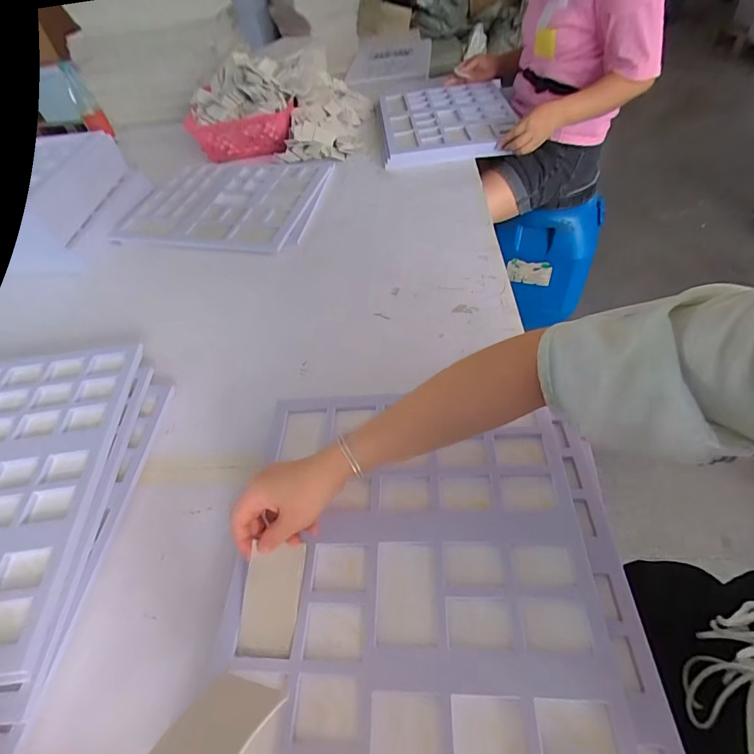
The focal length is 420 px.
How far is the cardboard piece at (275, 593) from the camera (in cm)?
40.1
